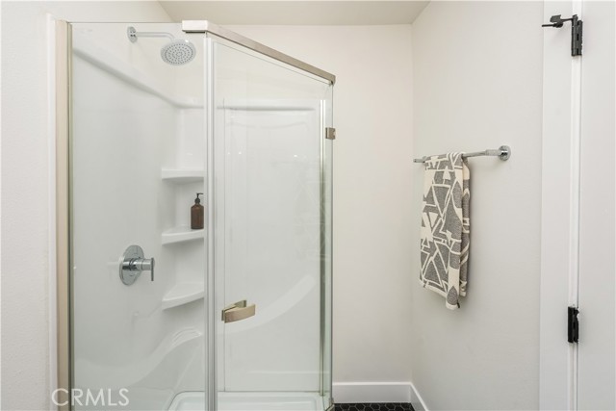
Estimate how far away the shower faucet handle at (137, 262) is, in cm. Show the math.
Edge pixels: (131, 244), (131, 285)
Actual size ≈ 18.6 cm
Size in the image = 285 − 244 = 41 px
Focal length ≈ 240 px
Distance = focal length × actual size ÷ size in the image = 240 × 18.6 ÷ 41 = 108.9 cm
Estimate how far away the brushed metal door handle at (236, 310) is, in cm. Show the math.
Edge pixels: (221, 317), (255, 305)
Actual size ≈ 12.9 cm
Size in the image = √((255 − 221)² + (317 − 305)²) = 36 px
Distance = focal length × actual size ÷ size in the image = 240 × 12.9 ÷ 36 = 86.0 cm
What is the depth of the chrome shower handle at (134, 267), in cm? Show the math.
Edge pixels: (131, 244), (131, 285)
Actual size ≈ 18.6 cm
Size in the image = 285 − 244 = 41 px
Distance = focal length × actual size ÷ size in the image = 240 × 18.6 ÷ 41 = 108.9 cm
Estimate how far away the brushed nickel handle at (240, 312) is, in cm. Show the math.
Edge pixels: (221, 317), (255, 305)
Actual size ≈ 12.9 cm
Size in the image = √((255 − 221)² + (317 − 305)²) = 36 px
Distance = focal length × actual size ÷ size in the image = 240 × 12.9 ÷ 36 = 86.0 cm
